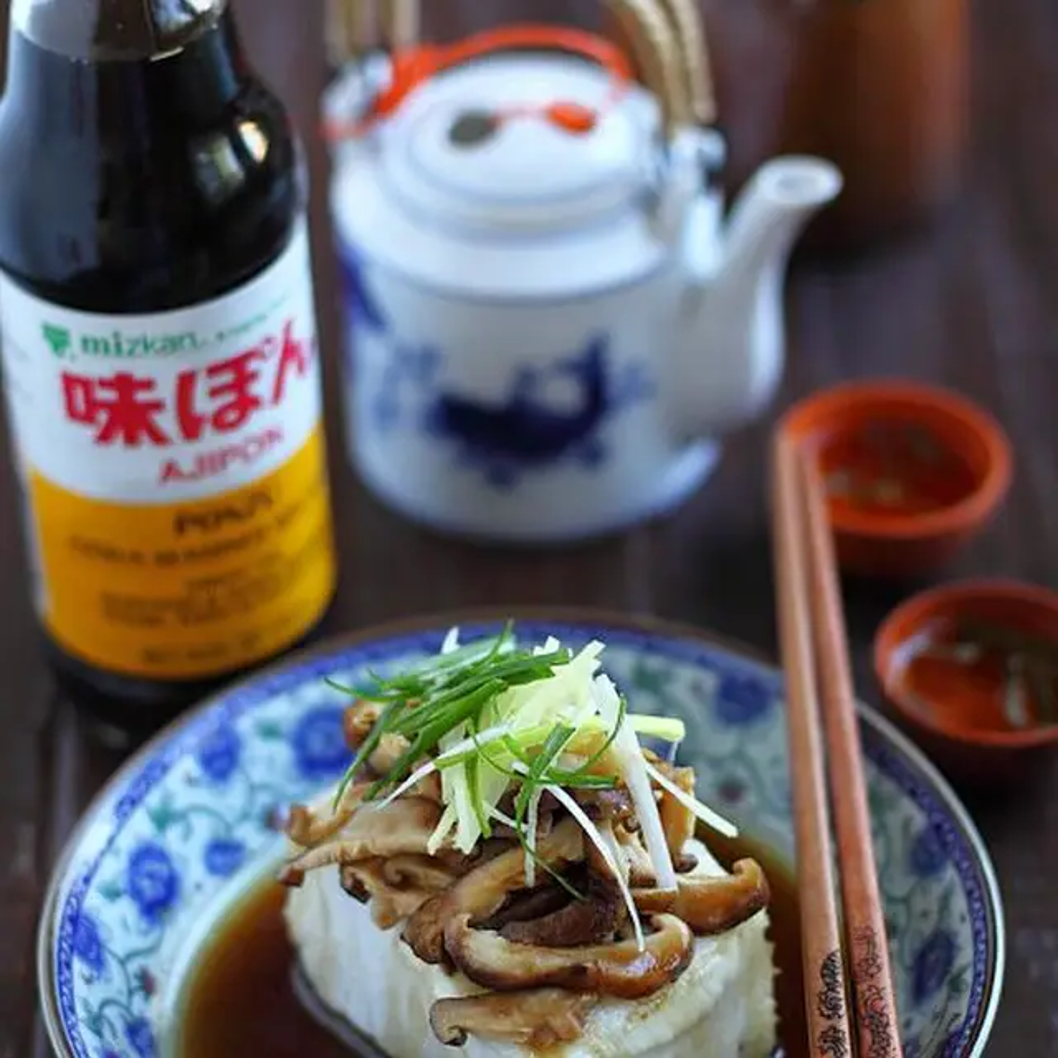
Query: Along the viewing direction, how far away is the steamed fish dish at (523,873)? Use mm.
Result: about 631 millimetres
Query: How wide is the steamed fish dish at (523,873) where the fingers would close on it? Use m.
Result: about 0.096 metres
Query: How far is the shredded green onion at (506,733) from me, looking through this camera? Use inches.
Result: about 25.0 inches
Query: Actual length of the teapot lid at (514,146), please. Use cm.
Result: about 6.5 centimetres
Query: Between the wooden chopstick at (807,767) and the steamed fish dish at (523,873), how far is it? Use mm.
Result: about 80 millimetres
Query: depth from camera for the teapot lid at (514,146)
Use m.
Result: about 0.776 metres
